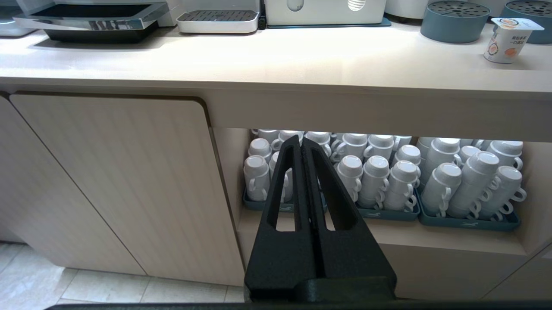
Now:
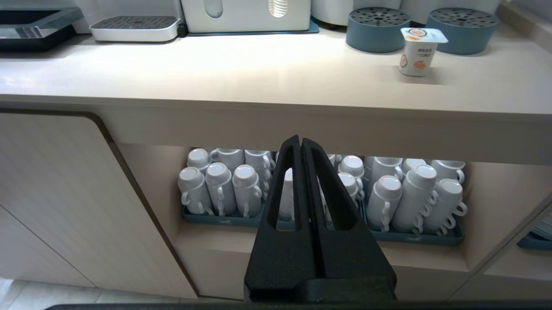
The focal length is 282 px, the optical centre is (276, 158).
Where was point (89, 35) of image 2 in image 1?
[172, 28]
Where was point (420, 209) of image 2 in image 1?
[479, 195]
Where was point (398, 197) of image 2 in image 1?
[458, 183]
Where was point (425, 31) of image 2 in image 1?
[515, 20]
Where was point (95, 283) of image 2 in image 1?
[146, 271]
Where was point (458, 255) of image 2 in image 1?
[514, 239]
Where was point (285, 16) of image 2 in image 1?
[361, 10]
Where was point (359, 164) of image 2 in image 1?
[417, 153]
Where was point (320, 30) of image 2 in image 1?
[391, 23]
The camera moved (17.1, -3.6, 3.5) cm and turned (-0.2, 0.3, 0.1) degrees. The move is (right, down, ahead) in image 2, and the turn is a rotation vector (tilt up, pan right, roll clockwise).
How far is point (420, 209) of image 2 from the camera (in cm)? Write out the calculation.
In image 1: (479, 195)
Lens distortion: small
Without the rotation = (479, 195) rotated by (0.2, -0.3, -0.1) degrees = (477, 194)
Shift in x = 477 - 420 = 57 px
Pixels from centre = 477 - 276 = 201 px
Depth = (focal length · move right - pixels from centre · move ahead) / shift = (282 · 17.1 - 201 · 3.5) / 57 = (4822.2 - 703.5) / 57 = 4118.7 / 57 = 72.3 cm
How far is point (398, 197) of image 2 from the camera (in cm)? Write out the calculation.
In image 1: (458, 183)
Lens distortion: small
Without the rotation = (458, 183) rotated by (0.2, -0.3, -0.1) degrees = (456, 182)
Shift in x = 456 - 398 = 58 px
Pixels from centre = 456 - 276 = 180 px
Depth = (focal length · move right - pixels from centre · move ahead) / shift = (282 · 17.1 - 180 · 3.5) / 58 = (4822.2 - 630) / 58 = 4192.2 / 58 = 72.3 cm
